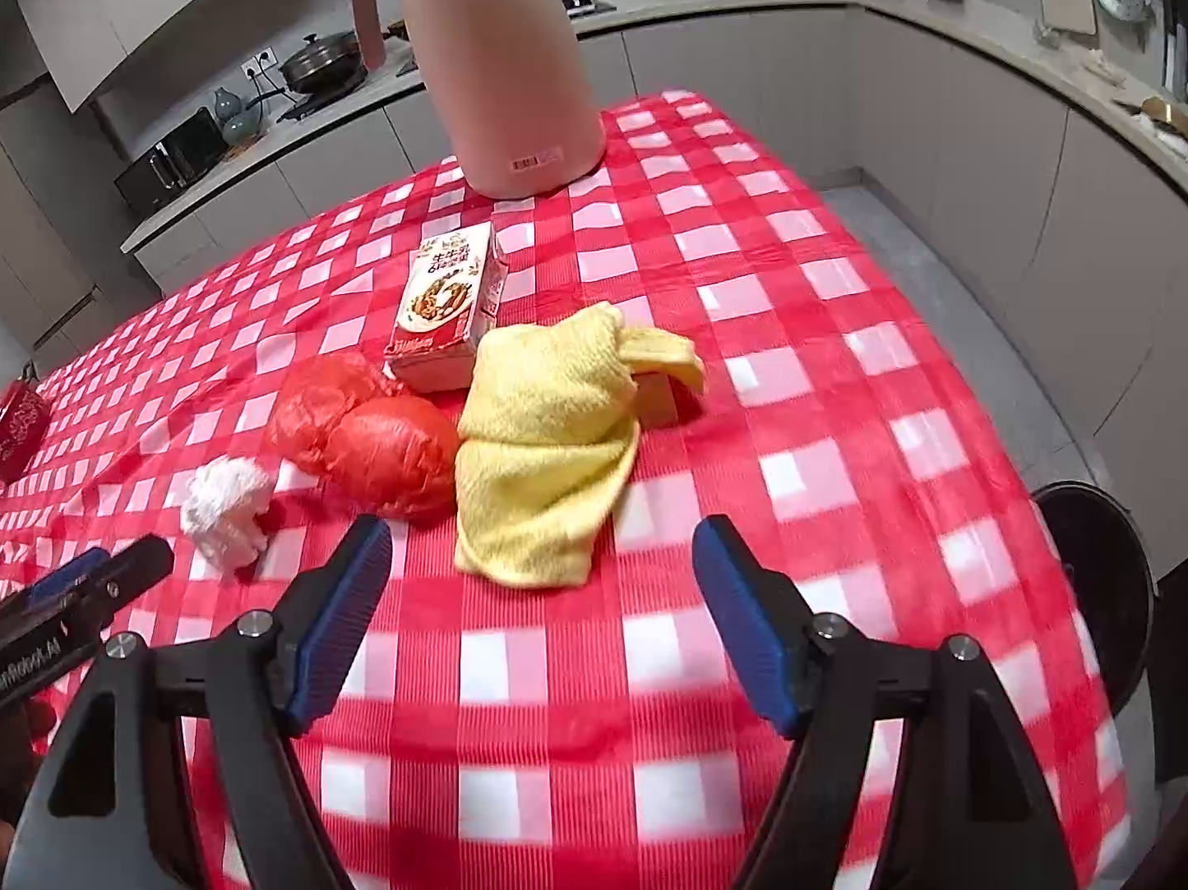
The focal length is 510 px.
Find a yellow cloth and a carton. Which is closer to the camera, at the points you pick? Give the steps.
Yellow cloth: pixel (543, 455), depth ≈ 18.3 cm
Carton: pixel (445, 307), depth ≈ 26.7 cm
Compare the depths: 18.3 < 26.7
Answer: yellow cloth
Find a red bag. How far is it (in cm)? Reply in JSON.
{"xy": [371, 435], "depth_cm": 20.5}
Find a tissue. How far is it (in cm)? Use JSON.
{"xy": [227, 509], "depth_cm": 20.1}
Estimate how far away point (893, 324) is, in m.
0.209
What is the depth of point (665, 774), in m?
0.126
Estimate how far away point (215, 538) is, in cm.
20.1
